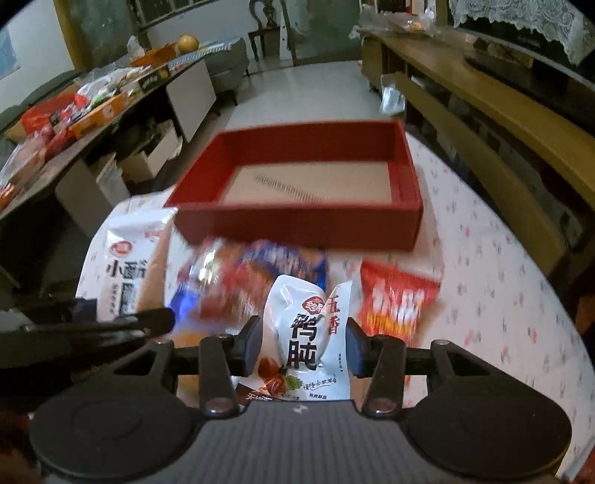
### From where this photo was taken, how far away is the smaller white plastic duck-gizzard packet located at (310,335)?
(A) 0.200 m (B) 0.140 m (C) 0.098 m
(B) 0.140 m

### The red crinkly snack bag located at (399,298) — depth?
(A) 0.239 m (B) 0.062 m (C) 0.122 m
(A) 0.239 m

### Let me know whether the white cherry-print cloth located at (501,298) is farther from the camera than 0.2 m.
(A) Yes (B) No
(A) Yes

### need distance the red crinkly snack bag located at (399,298) to the smaller white plastic duck-gizzard packet located at (310,335)
(A) 0.130 m (B) 0.073 m (C) 0.041 m (D) 0.234 m
(A) 0.130 m

### From the camera, how far is the spot at pixel (149,453)?
(A) 0.014 m (B) 0.023 m (C) 0.009 m (D) 0.036 m
(D) 0.036 m

### Depth to the spot at pixel (488,299), please.
(A) 0.523 m (B) 0.051 m (C) 0.241 m (D) 0.111 m
(C) 0.241 m

### Give me the range from the camera to the spot at pixel (460,120).
(A) 1.595 m (B) 0.401 m (C) 0.800 m (D) 3.179 m
(B) 0.401 m

### Order the spot at pixel (383,394) and the spot at pixel (108,270) by distance to the camera: which is closest?
(A) the spot at pixel (383,394) (B) the spot at pixel (108,270)
(A) the spot at pixel (383,394)

